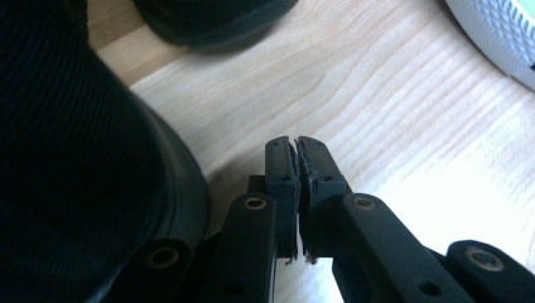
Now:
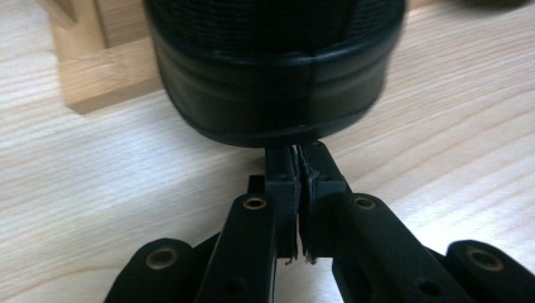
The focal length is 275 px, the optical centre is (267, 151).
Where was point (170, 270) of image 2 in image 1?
on the gripper
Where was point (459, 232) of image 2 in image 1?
hidden
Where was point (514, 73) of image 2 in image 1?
[255, 107]
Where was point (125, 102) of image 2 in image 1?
out of view
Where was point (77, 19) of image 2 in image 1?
out of view
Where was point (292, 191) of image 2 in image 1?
on the gripper
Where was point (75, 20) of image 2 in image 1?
out of view
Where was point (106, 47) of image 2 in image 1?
out of view
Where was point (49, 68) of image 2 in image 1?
out of view
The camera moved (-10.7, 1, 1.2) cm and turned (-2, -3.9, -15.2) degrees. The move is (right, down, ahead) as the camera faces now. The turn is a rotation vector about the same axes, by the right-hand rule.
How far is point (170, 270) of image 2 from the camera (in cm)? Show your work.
In image 1: it moves with the camera, so can't triangulate
Depth ~ 5.4 cm
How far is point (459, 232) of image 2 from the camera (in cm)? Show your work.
In image 1: hidden, so can't triangulate
Depth ~ 10.9 cm
